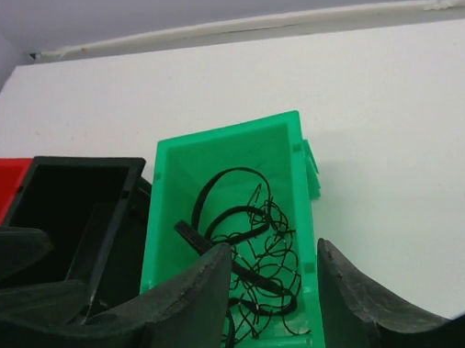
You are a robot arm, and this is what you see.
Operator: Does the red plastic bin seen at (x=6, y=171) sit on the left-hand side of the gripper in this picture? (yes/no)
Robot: Yes
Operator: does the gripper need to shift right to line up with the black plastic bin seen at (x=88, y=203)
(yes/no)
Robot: No
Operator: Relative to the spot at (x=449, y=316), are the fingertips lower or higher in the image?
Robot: The fingertips are higher in the image.
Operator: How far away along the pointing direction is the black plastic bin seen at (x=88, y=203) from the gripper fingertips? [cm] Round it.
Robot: About 16 cm, forward only.
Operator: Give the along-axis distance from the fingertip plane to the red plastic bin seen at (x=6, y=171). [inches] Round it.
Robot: 6 in more.
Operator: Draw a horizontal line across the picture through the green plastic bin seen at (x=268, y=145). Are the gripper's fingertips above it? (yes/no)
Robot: No.
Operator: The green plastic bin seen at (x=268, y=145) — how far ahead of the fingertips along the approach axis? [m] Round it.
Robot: Something like 0.14 m.
